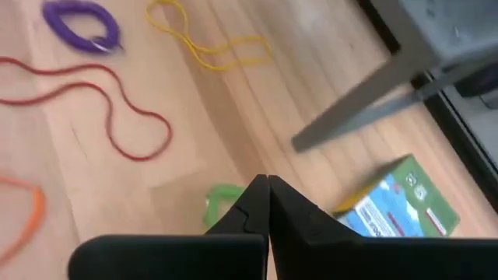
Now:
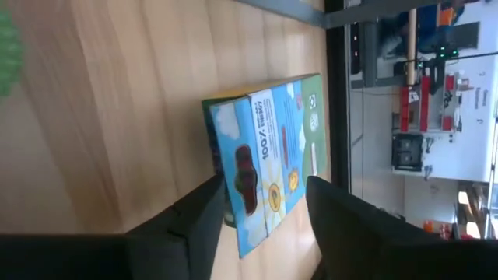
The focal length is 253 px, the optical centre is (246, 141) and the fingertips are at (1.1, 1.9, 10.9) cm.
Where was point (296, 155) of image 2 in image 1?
[410, 225]
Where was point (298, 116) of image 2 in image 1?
[400, 198]
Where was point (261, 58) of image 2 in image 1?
[365, 155]
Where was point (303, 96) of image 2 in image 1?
[398, 182]
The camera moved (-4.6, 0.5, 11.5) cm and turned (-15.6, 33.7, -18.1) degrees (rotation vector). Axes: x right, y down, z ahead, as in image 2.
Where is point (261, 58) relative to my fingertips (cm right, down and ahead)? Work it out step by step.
Same point in image 1: (365, 155)
Lens distortion: small
With the camera's turn undone = (365, 155) rotated by (15.6, -33.7, 18.1) degrees = (211, 97)
Disparity in x = 211 - 261 = -50 px
Pixels from centre = 211 - 246 = -35 px
Depth = (focal length * move right - pixels from centre * move ahead) / disparity = (253 * (-4.6) - (-35) * 11.5) / (-50) = (-1163.8 - (-402.5)) / (-50) = -761.3 / (-50) = 15.2 cm
Right of the camera = (x - centre x) * depth / focal length = (261 - 246) * 15.2 / 253 = 0.9 cm
Down from the camera = (y - centre y) * depth / focal length = (58 - 141) * 15.2 / 253 = -5.0 cm
Offset = (right, down, depth) - fingertips = (0.9, -5.0, 15.2) - (1.1, 1.9, 10.9) = (-0.2, -6.9, 4.3) cm
Between the fingers? no
